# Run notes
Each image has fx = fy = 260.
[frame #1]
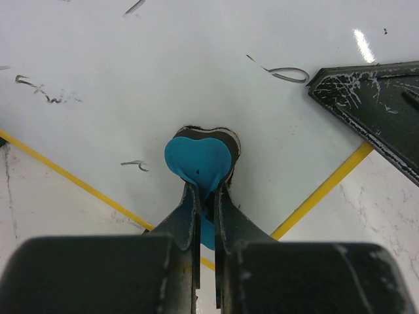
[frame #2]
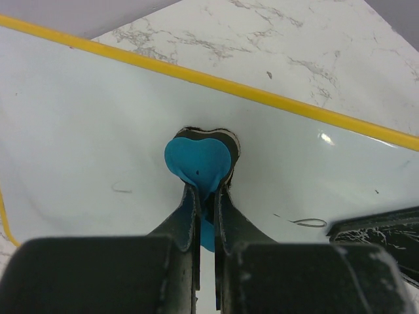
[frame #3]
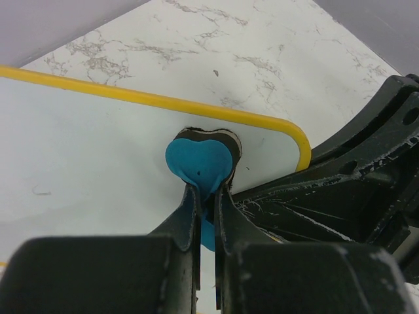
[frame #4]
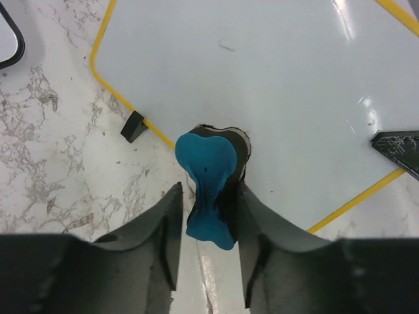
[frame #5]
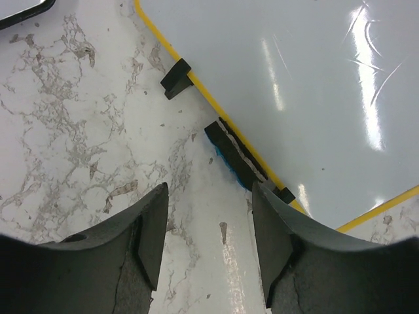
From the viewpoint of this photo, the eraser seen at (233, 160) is 230 mm away.
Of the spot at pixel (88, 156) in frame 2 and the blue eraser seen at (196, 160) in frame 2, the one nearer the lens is the blue eraser seen at (196, 160) in frame 2.
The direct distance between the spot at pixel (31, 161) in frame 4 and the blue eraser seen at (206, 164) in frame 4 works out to 221 mm.
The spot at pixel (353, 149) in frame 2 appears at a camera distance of 131 mm.
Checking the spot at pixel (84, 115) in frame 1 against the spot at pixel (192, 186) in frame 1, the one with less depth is the spot at pixel (192, 186) in frame 1.
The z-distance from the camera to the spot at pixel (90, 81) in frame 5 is 251 mm.
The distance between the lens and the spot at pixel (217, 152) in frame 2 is 125 mm.
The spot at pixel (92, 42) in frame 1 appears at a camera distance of 160 mm.
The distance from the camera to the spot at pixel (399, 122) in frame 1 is 110 mm.
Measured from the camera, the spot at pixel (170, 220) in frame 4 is 102 mm away.
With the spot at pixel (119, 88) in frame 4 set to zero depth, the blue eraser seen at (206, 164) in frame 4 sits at -151 mm.
